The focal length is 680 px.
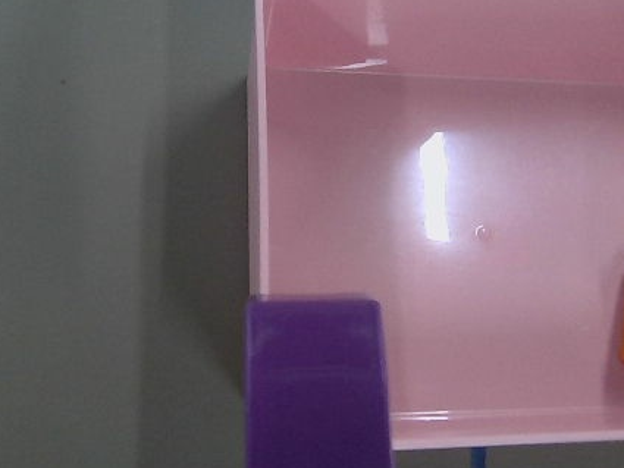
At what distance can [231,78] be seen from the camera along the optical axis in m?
0.441

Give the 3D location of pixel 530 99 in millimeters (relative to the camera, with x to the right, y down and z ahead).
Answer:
(151, -94, 484)

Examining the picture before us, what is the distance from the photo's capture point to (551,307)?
0.447 m

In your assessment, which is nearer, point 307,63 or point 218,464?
point 218,464

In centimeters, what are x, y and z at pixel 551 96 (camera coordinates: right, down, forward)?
(16.7, -9.7, 48.8)

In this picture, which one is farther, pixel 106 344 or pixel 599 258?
pixel 599 258

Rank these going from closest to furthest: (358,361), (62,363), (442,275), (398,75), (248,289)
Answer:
(358,361), (62,363), (248,289), (442,275), (398,75)

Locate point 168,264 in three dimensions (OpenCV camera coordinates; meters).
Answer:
(-0.086, 0.018, 0.405)

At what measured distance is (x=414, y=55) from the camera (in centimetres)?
44.6

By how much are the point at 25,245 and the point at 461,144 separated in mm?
285

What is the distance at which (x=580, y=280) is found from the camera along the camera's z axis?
0.456 metres

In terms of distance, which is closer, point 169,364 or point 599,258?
point 169,364

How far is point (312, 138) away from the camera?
44.2cm

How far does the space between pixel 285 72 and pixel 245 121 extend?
0.044 metres

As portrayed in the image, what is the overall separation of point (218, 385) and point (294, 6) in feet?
0.727

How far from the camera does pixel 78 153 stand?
16.12 inches

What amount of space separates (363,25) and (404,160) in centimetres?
9.2

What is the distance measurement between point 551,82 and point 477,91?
2.24 inches

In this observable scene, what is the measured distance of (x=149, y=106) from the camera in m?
0.426

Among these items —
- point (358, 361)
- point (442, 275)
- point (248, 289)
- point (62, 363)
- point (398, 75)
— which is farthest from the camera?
point (398, 75)

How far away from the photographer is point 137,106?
1.393 feet

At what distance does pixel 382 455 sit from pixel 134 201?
0.989 feet

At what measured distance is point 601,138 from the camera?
1.599ft
